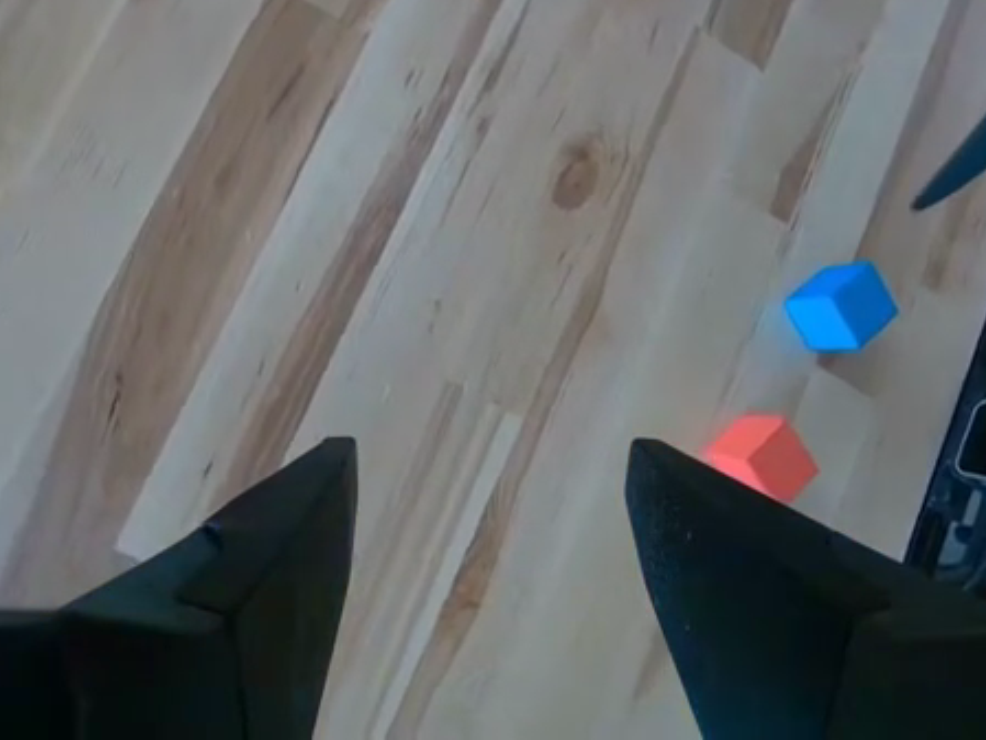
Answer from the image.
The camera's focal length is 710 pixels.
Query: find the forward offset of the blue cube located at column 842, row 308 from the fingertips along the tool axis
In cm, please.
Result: ~21 centimeters
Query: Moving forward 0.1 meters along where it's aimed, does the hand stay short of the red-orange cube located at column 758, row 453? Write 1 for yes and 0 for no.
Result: 1
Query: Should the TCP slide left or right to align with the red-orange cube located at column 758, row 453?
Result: right
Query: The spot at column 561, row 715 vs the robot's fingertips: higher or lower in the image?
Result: lower
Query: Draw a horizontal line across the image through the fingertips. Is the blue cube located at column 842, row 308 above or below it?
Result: above
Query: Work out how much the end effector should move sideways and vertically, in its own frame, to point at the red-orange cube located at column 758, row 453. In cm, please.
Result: 13 centimeters to the right, 9 centimeters down
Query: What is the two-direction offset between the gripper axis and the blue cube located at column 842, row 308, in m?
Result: 0.17 meters to the right, 0.04 meters down
